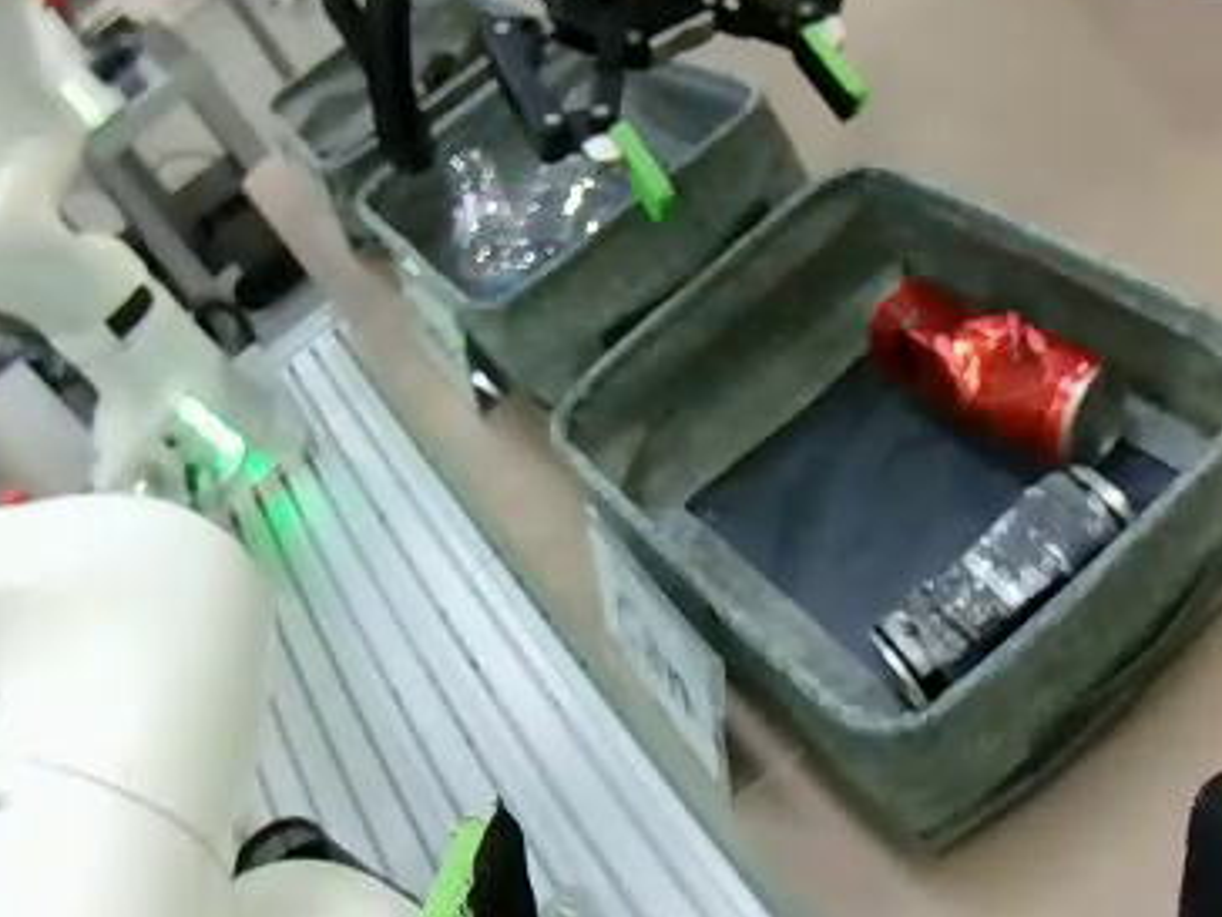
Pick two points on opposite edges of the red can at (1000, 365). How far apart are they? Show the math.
Physical span: about 5.5 cm
Edge pixels: (972, 426), (1022, 319)
Span in the image = sqrt((1022 - 972)^2 + (426 - 319)^2) = 118 px
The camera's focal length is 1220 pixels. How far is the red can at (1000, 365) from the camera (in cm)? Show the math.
Distance from the camera = focal length * physical span / span in the image = 1220 * 5.5 / 118 = 56.9 cm
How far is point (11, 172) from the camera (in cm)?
96.9
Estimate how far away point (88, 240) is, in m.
1.05
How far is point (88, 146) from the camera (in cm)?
223.2
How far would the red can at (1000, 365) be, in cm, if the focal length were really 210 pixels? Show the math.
Distance from the camera = focal length * physical span / span in the image = 210 * 5.5 / 118 = 9.8 cm
